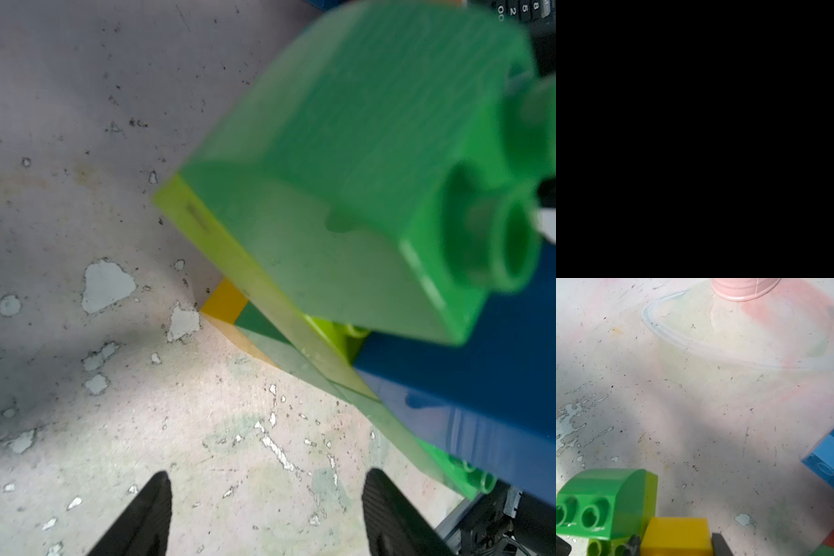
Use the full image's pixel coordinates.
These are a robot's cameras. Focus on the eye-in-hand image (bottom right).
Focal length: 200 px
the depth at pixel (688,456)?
Maybe 21.7 centimeters.
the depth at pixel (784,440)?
Maybe 20.9 centimeters.
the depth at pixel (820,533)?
Maybe 17.6 centimeters.
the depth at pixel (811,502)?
Maybe 18.6 centimeters.
